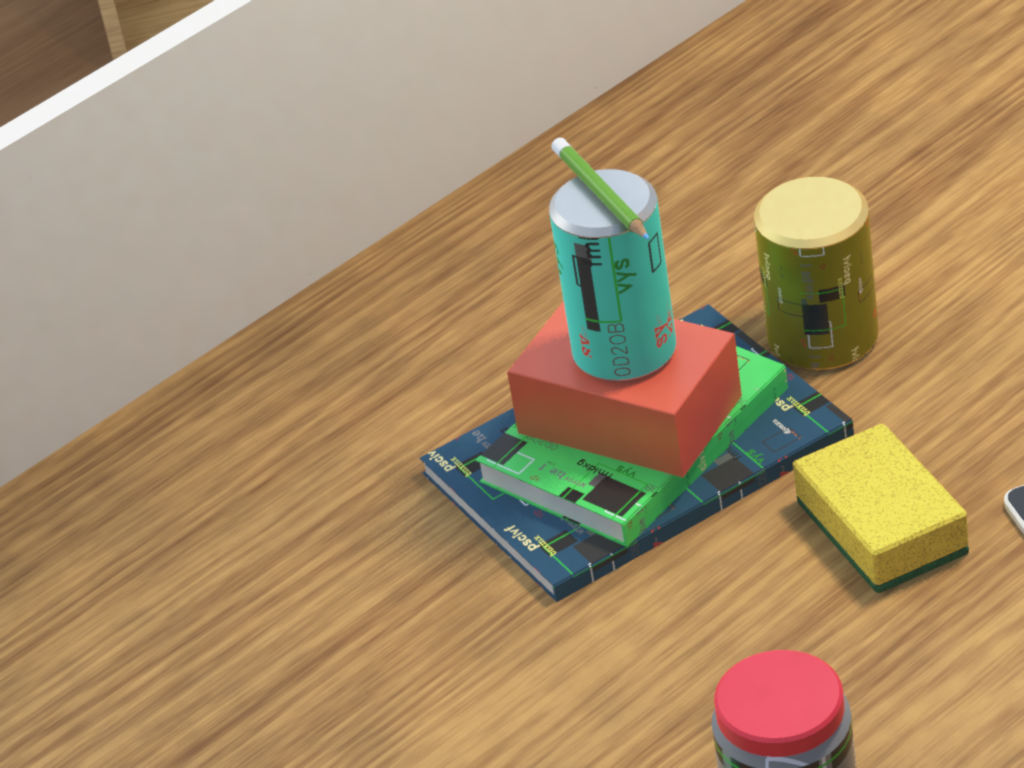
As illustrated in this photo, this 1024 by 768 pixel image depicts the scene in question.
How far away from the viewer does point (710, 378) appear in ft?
6.821

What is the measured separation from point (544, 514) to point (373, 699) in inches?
6.81

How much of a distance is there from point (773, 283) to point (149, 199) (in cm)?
41.5

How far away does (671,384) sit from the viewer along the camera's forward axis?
6.777 feet

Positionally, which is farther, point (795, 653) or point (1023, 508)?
point (1023, 508)

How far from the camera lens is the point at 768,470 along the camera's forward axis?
2.107m

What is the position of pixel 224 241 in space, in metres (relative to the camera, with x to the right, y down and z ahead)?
(-0.196, -0.097, 2.261)

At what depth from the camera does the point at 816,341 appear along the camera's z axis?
7.119 ft

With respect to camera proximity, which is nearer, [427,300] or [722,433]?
[722,433]

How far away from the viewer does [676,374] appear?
207.2 cm

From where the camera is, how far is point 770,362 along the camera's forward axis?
2.152 meters

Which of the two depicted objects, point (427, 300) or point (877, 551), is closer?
point (877, 551)

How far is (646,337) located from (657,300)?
25mm

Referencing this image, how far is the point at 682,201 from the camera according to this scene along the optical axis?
7.714 feet

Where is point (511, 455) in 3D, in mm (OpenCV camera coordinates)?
(0, 46, 2116)

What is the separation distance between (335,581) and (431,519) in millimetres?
78

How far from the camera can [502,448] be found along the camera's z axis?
2.123 metres
